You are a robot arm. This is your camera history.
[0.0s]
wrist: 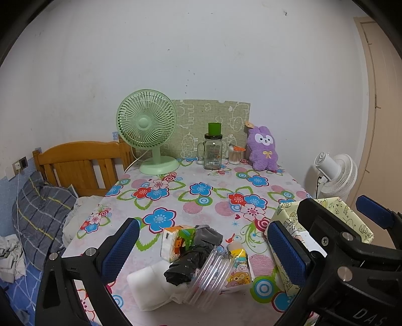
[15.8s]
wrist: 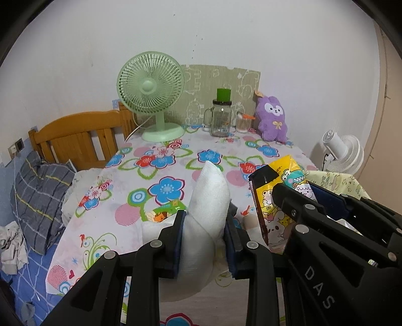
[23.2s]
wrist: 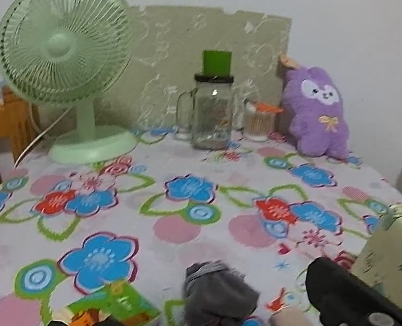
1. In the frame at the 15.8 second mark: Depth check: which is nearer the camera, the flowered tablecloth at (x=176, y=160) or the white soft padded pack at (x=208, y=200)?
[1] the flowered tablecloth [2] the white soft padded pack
2
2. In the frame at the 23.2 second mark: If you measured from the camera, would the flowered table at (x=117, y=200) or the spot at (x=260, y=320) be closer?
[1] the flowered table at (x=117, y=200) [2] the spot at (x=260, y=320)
2
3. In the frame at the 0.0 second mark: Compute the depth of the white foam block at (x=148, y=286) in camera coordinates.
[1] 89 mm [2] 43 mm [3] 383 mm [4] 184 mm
4
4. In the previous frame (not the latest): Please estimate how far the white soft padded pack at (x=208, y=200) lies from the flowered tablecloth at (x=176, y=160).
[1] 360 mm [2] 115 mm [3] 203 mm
1
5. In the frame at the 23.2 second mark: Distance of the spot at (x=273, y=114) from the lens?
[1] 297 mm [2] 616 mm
2
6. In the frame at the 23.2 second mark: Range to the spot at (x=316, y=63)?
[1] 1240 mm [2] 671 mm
2
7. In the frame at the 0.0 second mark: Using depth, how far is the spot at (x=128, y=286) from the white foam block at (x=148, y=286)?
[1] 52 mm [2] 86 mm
1
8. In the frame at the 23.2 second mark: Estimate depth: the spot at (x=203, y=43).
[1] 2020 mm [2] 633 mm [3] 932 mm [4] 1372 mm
2
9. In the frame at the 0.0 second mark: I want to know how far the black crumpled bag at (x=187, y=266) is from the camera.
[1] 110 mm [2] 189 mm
2
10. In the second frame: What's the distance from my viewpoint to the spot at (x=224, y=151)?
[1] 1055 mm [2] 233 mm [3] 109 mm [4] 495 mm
4
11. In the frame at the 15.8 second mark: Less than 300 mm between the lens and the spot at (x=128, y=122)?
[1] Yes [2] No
2
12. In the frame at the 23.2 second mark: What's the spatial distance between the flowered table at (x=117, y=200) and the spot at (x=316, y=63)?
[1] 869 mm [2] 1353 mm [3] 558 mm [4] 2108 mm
3
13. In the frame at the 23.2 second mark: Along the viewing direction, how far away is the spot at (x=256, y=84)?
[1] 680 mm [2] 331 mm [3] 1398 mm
1
